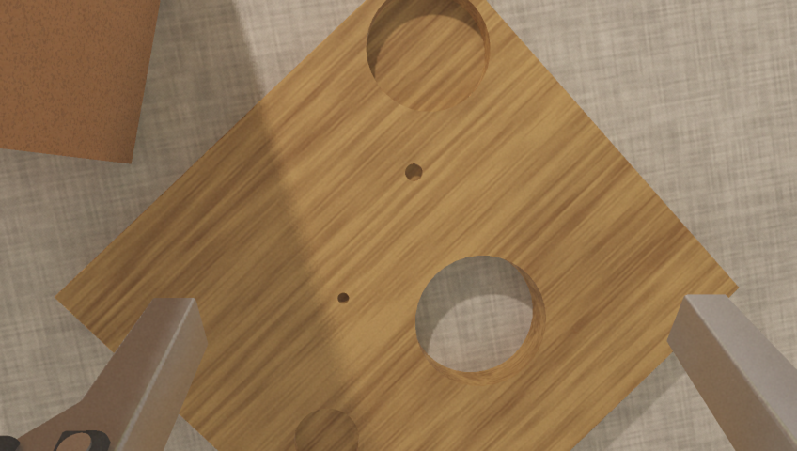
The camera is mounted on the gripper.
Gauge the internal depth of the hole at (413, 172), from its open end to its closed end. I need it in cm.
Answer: 0.4 cm
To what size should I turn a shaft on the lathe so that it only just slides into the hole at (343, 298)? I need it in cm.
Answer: 0.5 cm
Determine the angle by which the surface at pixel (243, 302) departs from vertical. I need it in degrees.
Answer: 90°
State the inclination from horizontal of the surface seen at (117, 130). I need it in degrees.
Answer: 90°
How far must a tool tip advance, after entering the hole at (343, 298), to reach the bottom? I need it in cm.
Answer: 0.5 cm
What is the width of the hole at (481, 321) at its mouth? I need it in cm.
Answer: 5.5 cm
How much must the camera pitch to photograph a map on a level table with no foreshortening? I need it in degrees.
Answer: 6°
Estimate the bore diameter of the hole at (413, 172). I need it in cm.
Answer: 0.7 cm
